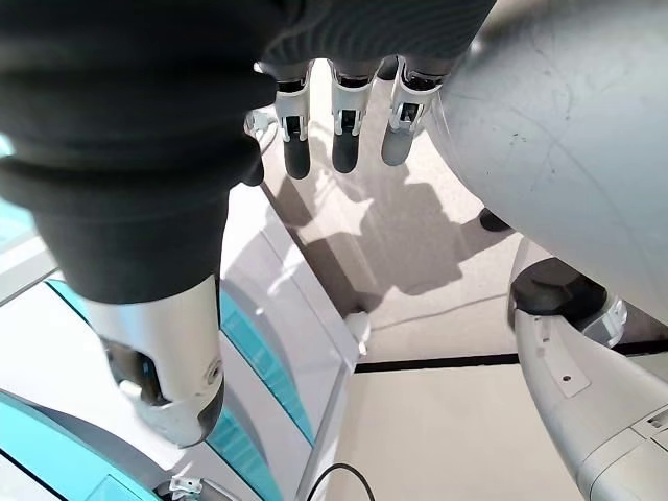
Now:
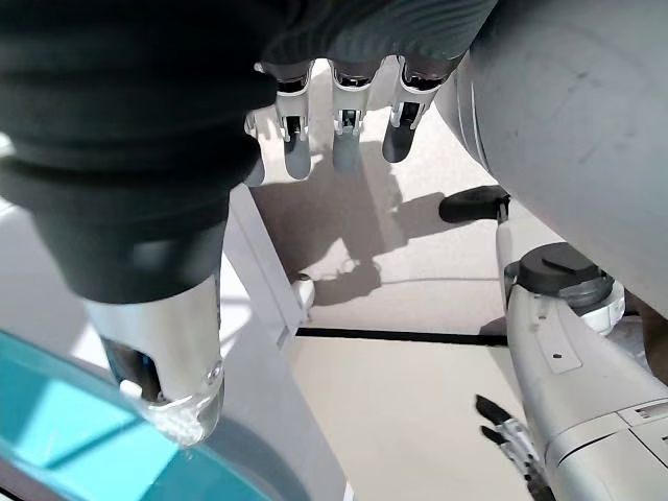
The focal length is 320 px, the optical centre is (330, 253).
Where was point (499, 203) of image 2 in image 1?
hidden
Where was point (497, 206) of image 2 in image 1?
hidden
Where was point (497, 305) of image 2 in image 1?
hidden
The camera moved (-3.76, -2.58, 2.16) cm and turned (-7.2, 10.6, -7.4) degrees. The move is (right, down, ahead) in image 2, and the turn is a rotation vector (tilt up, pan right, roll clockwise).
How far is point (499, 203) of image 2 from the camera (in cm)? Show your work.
In image 1: hidden, so can't triangulate
Estimated depth ≈ 68.6 cm
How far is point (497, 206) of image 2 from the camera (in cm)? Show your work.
In image 1: hidden, so can't triangulate
Estimated depth ≈ 69.2 cm
